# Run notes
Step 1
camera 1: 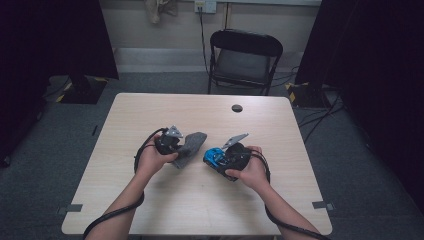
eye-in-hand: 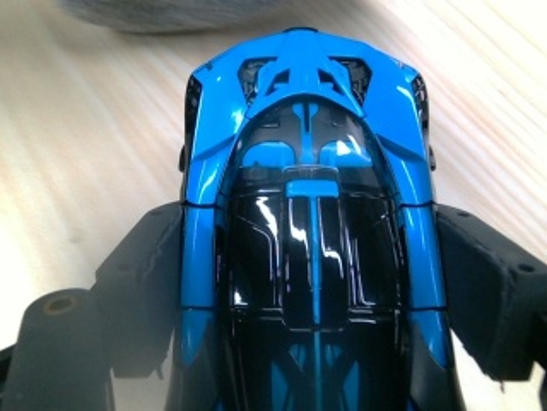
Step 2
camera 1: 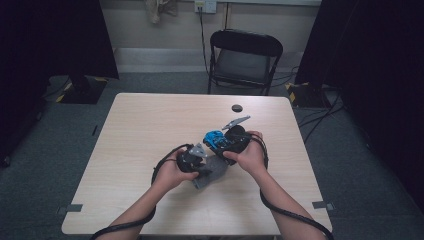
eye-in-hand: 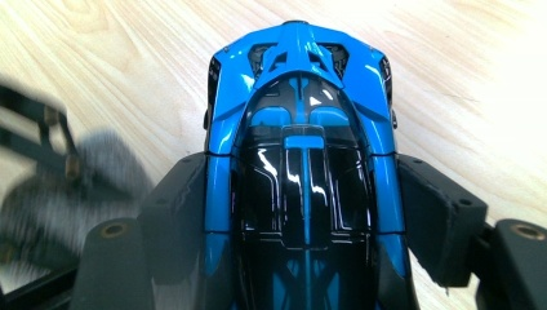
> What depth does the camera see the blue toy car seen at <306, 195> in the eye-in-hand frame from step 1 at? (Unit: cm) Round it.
8 cm
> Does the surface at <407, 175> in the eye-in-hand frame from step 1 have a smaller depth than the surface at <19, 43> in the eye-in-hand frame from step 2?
Yep
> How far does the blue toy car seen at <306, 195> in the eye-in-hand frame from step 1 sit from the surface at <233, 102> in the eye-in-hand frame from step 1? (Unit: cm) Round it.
3 cm
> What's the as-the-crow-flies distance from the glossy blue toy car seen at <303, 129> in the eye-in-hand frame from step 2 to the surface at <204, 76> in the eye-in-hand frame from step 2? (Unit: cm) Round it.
17 cm
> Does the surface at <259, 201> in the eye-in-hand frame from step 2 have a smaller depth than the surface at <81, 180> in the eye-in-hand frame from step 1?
Yep
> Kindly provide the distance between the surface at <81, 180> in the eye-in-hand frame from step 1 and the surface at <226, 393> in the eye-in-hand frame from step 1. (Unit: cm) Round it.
12 cm
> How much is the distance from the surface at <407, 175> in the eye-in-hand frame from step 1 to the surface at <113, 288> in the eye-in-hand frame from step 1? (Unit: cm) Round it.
6 cm
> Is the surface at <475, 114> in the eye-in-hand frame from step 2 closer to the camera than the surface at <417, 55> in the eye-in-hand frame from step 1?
Nope
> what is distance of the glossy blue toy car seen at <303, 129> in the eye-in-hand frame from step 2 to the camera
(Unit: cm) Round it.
8 cm
